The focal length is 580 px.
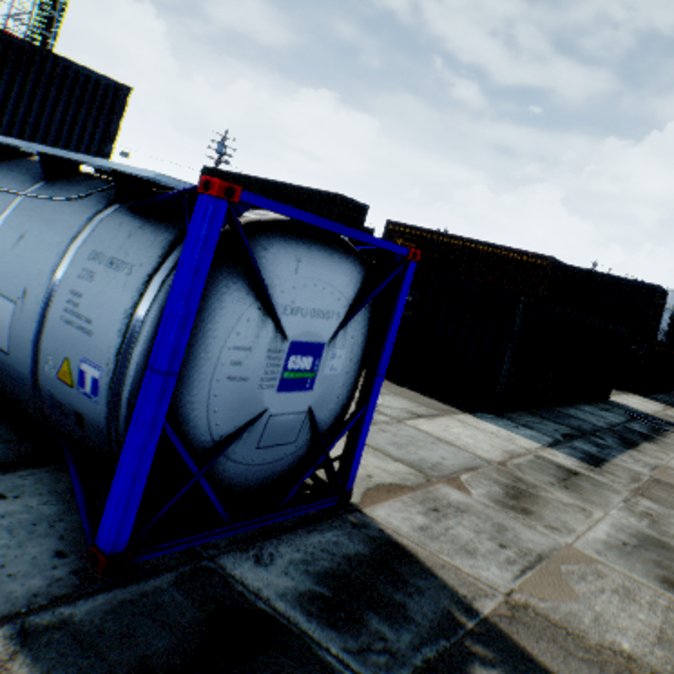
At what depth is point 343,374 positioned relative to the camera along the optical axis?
6.42 m

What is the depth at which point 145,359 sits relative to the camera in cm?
488

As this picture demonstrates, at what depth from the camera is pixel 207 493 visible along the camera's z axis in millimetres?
5451

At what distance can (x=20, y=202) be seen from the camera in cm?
674

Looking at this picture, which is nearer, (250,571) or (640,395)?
(250,571)

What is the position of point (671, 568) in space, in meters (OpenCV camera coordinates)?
(4.33, 2.96, 7.32)

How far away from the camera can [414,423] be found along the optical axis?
37.5 ft

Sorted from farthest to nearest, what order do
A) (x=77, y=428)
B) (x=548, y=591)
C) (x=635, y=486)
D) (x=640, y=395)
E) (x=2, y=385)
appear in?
(x=640, y=395) → (x=635, y=486) → (x=2, y=385) → (x=548, y=591) → (x=77, y=428)

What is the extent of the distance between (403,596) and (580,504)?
15.8 ft

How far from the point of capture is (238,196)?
4.61 m

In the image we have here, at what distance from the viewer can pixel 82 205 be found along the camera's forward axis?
20.2 ft

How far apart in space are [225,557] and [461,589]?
218 cm

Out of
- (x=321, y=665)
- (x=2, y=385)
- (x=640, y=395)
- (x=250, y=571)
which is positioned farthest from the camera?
(x=640, y=395)

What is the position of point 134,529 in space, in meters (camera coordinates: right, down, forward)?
(-1.49, 1.43, 5.04)

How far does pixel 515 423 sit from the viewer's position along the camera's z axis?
13.8 m

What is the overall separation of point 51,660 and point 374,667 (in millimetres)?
2006

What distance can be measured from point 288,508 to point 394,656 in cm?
209

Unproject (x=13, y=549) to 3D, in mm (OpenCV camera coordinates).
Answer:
(-2283, 1492, 4944)

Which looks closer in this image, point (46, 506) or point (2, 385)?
point (46, 506)

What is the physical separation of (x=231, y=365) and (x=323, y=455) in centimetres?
184

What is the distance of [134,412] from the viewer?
4.83m

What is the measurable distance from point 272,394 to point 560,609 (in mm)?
3469

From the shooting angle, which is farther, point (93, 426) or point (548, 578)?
point (548, 578)
